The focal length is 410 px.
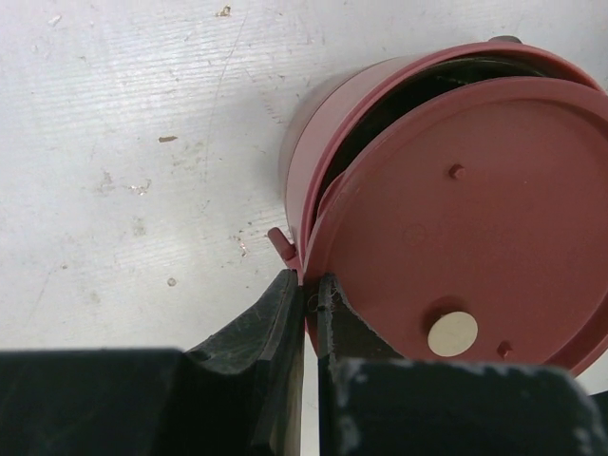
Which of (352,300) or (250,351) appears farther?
(352,300)

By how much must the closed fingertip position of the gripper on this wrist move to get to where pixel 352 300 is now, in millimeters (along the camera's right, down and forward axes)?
(16, 8, 4)

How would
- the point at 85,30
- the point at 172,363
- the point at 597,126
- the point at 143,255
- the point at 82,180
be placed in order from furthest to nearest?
the point at 143,255, the point at 82,180, the point at 85,30, the point at 597,126, the point at 172,363

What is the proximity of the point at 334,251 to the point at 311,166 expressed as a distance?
32mm

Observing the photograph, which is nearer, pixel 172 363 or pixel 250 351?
pixel 172 363

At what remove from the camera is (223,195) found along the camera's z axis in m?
0.311

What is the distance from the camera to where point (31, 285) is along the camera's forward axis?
314 mm

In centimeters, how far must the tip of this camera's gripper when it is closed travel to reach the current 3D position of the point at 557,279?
10.3

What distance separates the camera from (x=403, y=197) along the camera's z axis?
141 mm

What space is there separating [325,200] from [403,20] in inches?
8.41

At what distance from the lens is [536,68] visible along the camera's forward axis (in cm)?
15.0

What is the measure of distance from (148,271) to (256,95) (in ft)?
0.512

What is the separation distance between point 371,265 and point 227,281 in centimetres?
20.5

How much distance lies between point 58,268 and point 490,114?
31.0 cm

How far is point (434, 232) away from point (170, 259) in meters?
0.230

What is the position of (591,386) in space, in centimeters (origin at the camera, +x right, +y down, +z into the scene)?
(31.2, 17.2, 42.4)

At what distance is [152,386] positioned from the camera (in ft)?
0.106

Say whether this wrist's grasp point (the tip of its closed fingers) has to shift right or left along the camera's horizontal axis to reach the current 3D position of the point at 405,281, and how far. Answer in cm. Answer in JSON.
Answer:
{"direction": "right", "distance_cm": 3.6}

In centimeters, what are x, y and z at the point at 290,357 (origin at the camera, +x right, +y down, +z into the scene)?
(-0.3, 2.8, 8.9)

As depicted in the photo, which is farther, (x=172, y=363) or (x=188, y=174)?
(x=188, y=174)

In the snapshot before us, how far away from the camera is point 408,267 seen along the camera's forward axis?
0.497 ft

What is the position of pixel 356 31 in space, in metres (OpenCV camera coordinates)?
(0.037, -0.137, 0.286)

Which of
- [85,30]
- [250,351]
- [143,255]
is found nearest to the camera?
[250,351]

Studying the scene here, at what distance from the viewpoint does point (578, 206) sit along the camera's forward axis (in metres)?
0.151

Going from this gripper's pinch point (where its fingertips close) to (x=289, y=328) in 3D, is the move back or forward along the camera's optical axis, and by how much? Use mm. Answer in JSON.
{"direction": "back", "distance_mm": 54}

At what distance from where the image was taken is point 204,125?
294mm

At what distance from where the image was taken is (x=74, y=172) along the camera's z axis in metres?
0.293
